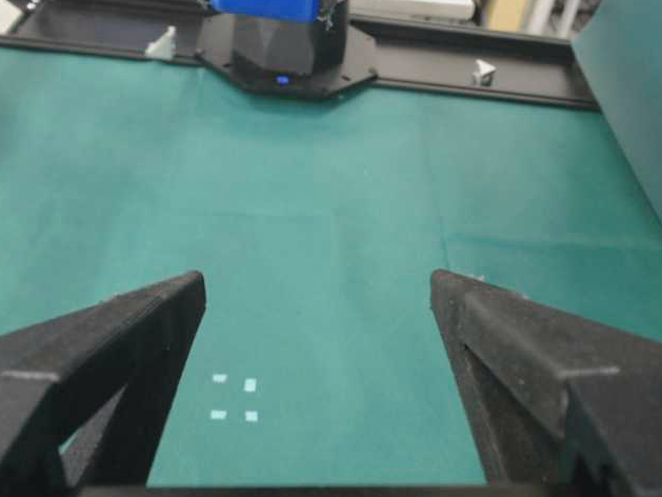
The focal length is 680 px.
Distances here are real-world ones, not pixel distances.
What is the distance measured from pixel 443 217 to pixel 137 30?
40.7 centimetres

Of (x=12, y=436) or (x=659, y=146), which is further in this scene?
(x=659, y=146)

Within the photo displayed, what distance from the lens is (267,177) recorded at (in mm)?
586

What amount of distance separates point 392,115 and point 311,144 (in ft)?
0.35

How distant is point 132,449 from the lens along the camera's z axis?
119 millimetres

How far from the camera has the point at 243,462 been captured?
0.38m

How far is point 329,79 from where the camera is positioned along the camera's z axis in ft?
2.27

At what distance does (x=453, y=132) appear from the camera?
69.1 cm

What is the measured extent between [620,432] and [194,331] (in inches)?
3.69

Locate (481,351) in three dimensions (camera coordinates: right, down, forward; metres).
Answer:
(0.028, 0.019, 0.127)

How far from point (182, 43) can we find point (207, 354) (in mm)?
418

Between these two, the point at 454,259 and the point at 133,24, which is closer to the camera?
the point at 454,259

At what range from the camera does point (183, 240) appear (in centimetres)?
50.9

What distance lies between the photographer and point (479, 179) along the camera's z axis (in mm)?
637

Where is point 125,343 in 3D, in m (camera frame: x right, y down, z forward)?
(-0.033, 0.015, 0.110)

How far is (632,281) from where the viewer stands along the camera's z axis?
0.56 metres

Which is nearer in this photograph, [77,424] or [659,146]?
[77,424]

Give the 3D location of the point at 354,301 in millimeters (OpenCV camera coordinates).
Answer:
(17, 38, 491)

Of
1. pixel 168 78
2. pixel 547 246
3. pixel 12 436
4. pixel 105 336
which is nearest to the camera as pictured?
pixel 12 436

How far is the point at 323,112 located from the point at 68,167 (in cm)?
25.3

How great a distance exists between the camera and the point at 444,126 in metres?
0.70

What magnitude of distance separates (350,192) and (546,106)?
0.30 meters

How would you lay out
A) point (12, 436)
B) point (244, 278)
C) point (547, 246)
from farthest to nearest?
1. point (547, 246)
2. point (244, 278)
3. point (12, 436)
